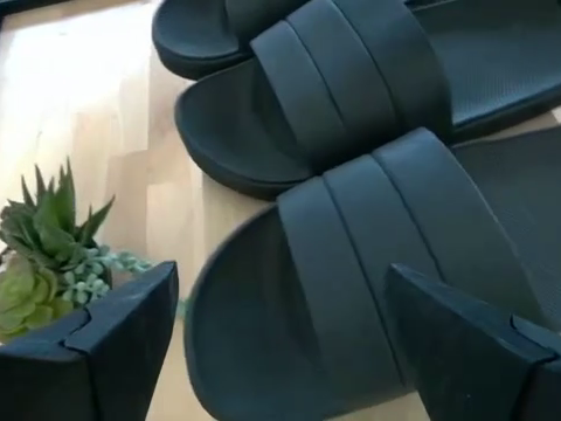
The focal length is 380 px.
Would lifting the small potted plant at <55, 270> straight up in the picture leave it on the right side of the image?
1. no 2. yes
1
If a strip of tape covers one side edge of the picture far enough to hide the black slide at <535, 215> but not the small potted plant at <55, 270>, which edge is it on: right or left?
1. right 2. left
1
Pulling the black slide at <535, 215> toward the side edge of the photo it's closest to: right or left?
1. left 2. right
2
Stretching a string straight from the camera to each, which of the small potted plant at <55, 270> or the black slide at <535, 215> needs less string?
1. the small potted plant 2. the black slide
2
